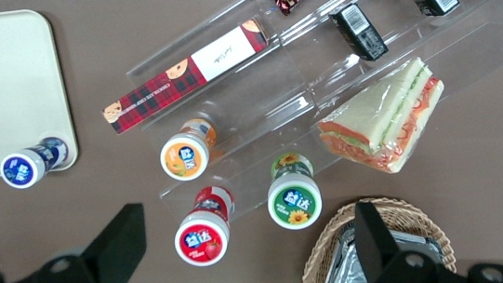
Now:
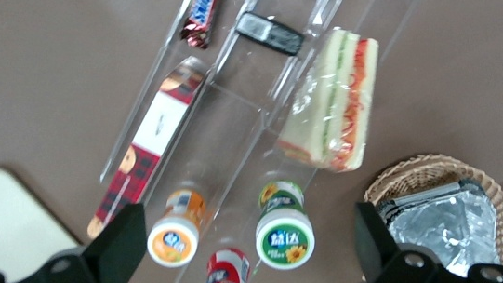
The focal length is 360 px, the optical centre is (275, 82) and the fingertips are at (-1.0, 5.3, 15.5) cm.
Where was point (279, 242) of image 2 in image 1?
[291, 201]
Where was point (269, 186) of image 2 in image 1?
[290, 154]
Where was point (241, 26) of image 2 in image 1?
[343, 13]
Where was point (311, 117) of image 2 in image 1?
[381, 114]
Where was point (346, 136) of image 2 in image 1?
[399, 143]
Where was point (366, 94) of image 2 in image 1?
[423, 121]
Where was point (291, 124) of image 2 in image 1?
[351, 112]
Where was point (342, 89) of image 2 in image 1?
[409, 105]
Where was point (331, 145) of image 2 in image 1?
[387, 143]
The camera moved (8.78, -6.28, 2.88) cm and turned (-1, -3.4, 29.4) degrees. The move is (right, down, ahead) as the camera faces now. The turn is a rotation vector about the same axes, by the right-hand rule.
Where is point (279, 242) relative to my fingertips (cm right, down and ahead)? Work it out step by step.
Same point in image 1: (291, 201)
Lens distortion: small
Corrected for the turn = (291, 201) rotated by (1, 3.4, -29.4) degrees = (367, 167)
Parallax in x = 367 - 279 = 88 px
Pixels from centre = 367 - 275 = 92 px
Depth = (focal length · move right - pixels from centre · move ahead) / parallax = (360 · 8.78 - 92 · 2.88) / 88 = (3160.8 - 264.96) / 88 = 2895.84 / 88 = 32.9 cm
Right of the camera = (x - centre x) · depth / focal length = (279 - 275) · 32.9 / 360 = 0.4 cm
Down from the camera = (y - centre y) · depth / focal length = (242 - 82) · 32.9 / 360 = 14.6 cm
From the fingertips = (right, down, depth) - fingertips = (0.4, 14.6, 32.9) - (-1.0, 5.3, 15.5) = (1.4, 9.3, 17.4) cm
Between the fingers? no
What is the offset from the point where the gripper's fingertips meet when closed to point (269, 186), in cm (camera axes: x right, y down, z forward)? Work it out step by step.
Same point in image 1: (290, 154)
Lens distortion: small
Corrected for the turn = (290, 154) rotated by (1, 3.4, -29.4) degrees = (343, 126)
Parallax in x = 343 - 269 = 74 px
Pixels from centre = 343 - 275 = 68 px
Depth = (focal length · move right - pixels from centre · move ahead) / parallax = (360 · 8.78 - 68 · 2.88) / 74 = (3160.8 - 195.84) / 74 = 2964.96 / 74 = 40.1 cm
Right of the camera = (x - centre x) · depth / focal length = (269 - 275) · 40.1 / 360 = -0.7 cm
Down from the camera = (y - centre y) · depth / focal length = (186 - 82) · 40.1 / 360 = 11.6 cm
From the fingertips = (right, down, depth) - fingertips = (-0.7, 11.6, 40.1) - (-1.0, 5.3, 15.5) = (0.3, 6.3, 24.6) cm
Between the fingers? no
